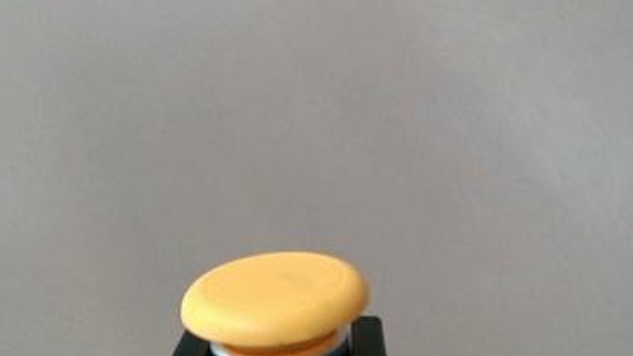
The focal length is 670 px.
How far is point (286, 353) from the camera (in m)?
0.126
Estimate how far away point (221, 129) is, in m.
0.446
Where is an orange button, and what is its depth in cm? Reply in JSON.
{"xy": [269, 305], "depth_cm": 12.5}
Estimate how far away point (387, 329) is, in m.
0.346
